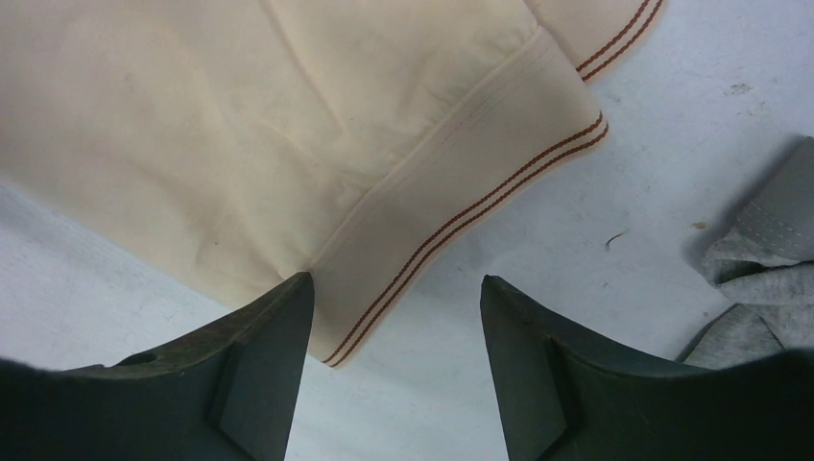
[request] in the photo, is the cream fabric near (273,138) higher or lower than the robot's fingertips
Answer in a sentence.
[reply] In the photo, the cream fabric near (273,138) appears higher than the robot's fingertips.
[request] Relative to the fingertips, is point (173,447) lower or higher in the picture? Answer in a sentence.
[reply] In the picture, point (173,447) appears lower than the fingertips.
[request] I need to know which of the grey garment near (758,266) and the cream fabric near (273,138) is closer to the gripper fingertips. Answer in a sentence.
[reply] Of the grey garment near (758,266) and the cream fabric near (273,138), the one the claw is nearest to is the cream fabric.
